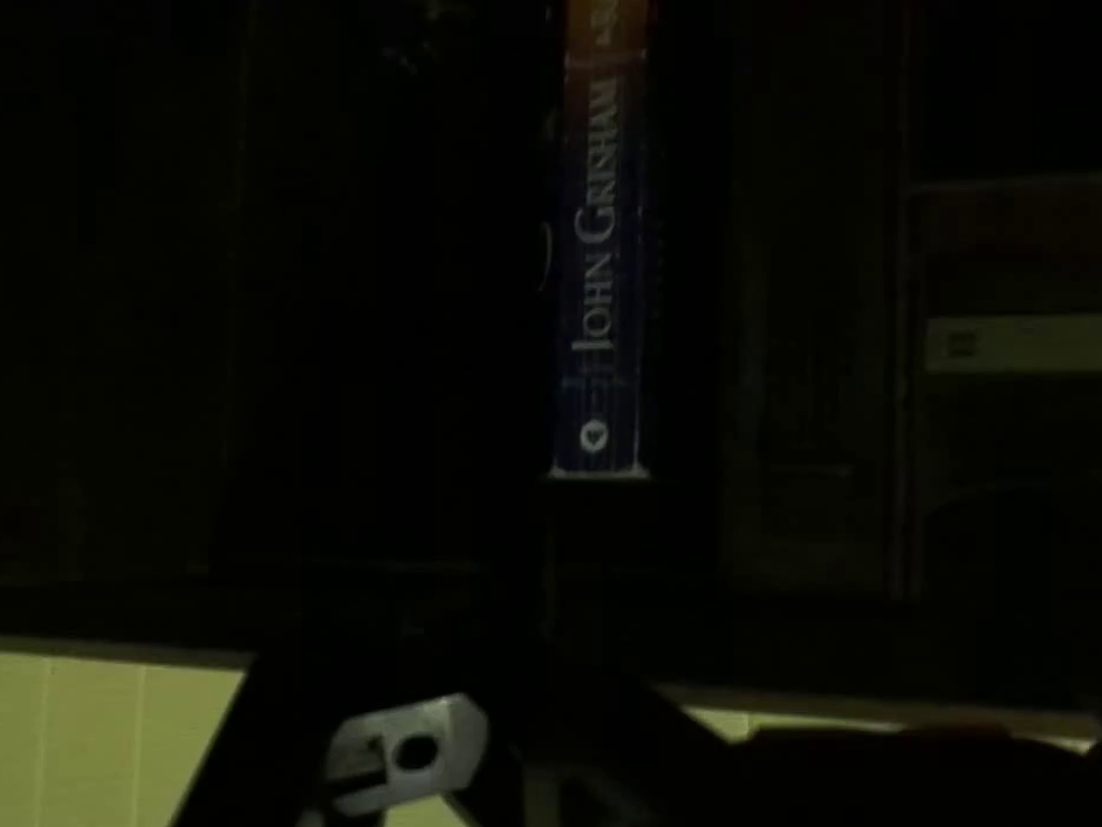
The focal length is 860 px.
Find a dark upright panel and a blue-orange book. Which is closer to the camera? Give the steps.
Dark upright panel: pixel (819, 352), depth ≈ 21.0 cm
Blue-orange book: pixel (599, 271), depth ≈ 23.7 cm
Depths: 21.0 < 23.7
Answer: dark upright panel
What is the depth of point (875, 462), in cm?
20.4
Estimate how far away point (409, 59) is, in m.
0.309
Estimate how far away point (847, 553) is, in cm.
20.4
